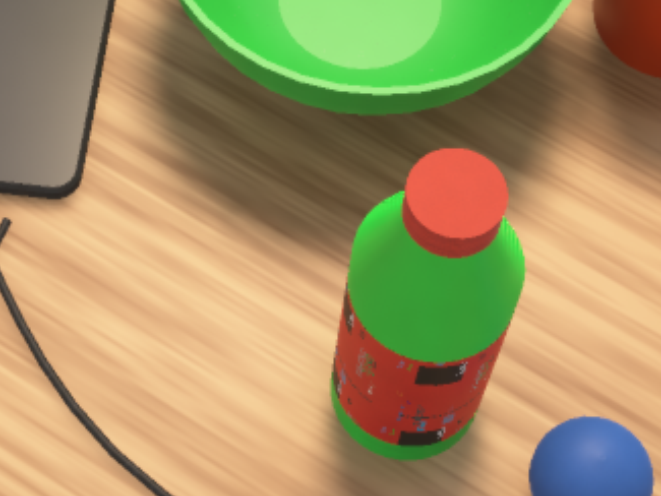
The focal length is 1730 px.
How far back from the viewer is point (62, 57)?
692 millimetres

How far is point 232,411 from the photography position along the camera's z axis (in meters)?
0.64

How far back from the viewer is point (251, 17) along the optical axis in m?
0.71

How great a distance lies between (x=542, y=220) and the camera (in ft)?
2.24

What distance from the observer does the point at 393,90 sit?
62.5 centimetres
